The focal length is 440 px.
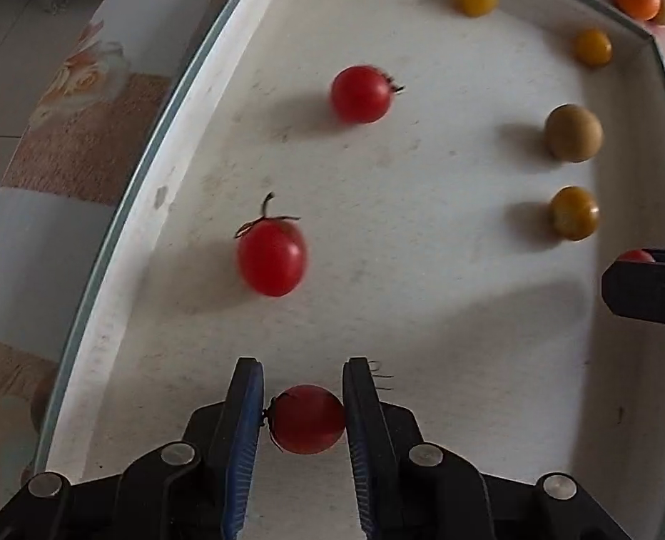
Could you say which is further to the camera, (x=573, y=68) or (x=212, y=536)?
(x=573, y=68)

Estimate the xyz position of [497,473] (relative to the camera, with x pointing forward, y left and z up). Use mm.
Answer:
(136, -59, -71)

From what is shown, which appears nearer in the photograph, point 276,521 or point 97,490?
point 97,490

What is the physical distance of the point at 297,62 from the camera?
173 millimetres

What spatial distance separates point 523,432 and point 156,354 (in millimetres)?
130

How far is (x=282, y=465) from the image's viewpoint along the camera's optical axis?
0.129 meters

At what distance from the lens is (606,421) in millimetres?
146

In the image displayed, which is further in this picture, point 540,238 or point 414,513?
point 540,238

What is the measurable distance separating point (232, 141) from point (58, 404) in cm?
11.1

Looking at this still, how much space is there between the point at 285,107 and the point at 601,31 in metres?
0.187

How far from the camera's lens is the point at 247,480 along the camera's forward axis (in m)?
0.089

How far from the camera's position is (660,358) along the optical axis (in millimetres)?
145

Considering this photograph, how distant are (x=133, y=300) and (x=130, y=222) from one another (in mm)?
31

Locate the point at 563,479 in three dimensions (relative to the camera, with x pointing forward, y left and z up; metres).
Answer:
(0.070, -0.045, -0.040)

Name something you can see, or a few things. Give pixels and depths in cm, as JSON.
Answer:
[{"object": "red cherry tomato", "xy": [307, 420], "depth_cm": 11.6}, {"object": "white tray", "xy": [233, 11], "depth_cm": 14.4}]

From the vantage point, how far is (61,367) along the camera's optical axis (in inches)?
4.07

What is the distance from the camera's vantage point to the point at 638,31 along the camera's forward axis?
0.579 ft

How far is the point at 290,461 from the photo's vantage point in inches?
5.12
